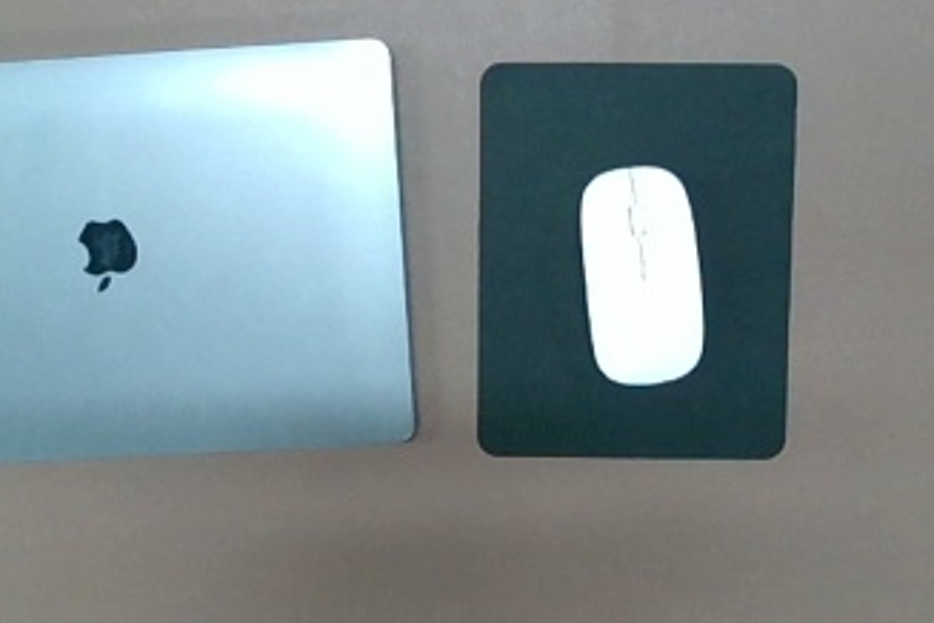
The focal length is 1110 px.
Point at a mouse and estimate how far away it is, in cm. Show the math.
Pixel: (644, 272)
Edge pixels: (632, 166), (652, 383)
Span in the image = √((652 − 632)² + (383 − 166)²) = 218 px
Real span ≈ 11.4 cm
Depth = focal length × real span ÷ span in the image = 1110 × 11.4 ÷ 218 = 58.0 cm
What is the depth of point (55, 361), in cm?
58.7
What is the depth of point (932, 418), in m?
0.584
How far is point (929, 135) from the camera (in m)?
0.571
